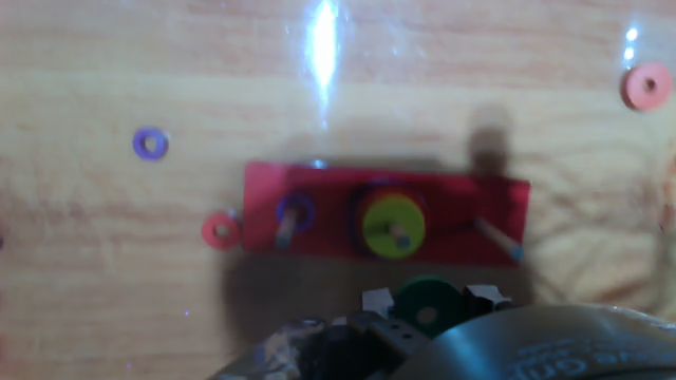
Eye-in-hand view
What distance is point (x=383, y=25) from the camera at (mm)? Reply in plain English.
The z-distance from the camera to point (x=383, y=25) is 290 millimeters.
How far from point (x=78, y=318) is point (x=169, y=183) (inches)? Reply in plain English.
The segment joining point (x=169, y=183) and point (x=78, y=318) has a length of 4.3 inches.
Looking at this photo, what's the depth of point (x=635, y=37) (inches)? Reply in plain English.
Point (x=635, y=37) is at a depth of 11.7 inches.
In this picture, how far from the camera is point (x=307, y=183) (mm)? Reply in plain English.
The distance between the lens and point (x=307, y=183) is 300 millimeters.
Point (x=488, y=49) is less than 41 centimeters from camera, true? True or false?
true
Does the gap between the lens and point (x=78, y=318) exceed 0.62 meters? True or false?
false
